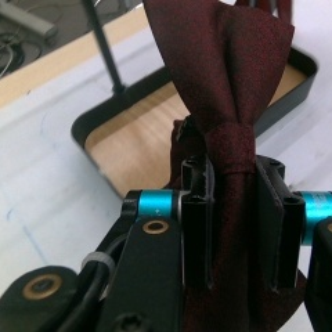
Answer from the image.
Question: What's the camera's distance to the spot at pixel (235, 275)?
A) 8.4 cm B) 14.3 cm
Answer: A)

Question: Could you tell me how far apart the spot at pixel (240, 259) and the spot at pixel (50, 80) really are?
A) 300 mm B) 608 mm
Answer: A)

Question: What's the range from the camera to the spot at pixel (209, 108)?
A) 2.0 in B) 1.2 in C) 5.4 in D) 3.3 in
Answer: D)

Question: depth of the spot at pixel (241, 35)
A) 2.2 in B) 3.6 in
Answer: B)

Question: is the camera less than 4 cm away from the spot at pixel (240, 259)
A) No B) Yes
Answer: A)

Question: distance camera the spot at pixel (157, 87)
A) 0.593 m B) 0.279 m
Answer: B)

